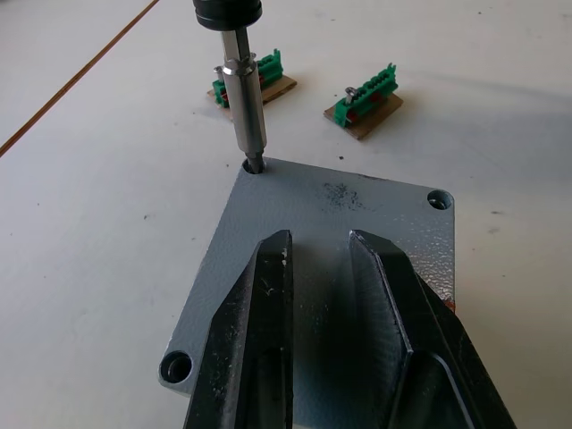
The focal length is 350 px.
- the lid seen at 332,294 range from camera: 94 mm
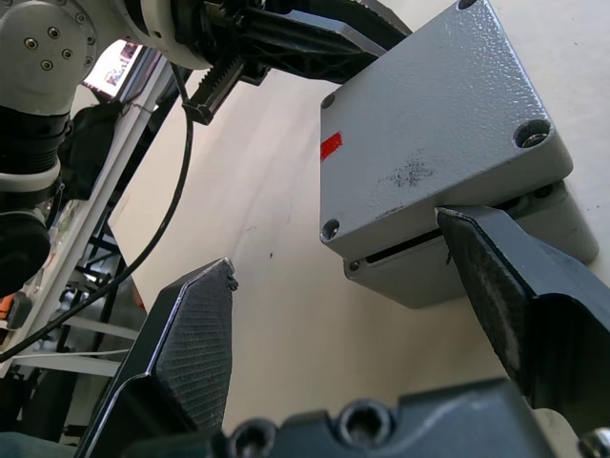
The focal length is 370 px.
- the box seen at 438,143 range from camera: 103 mm
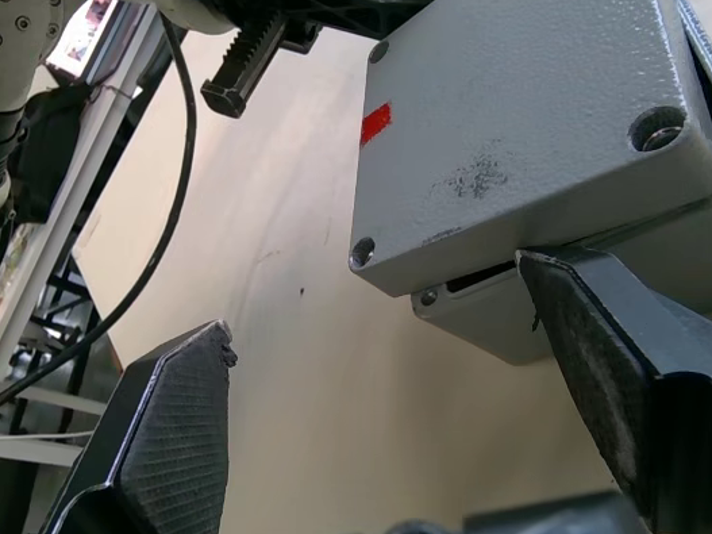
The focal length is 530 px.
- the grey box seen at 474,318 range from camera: 119 mm
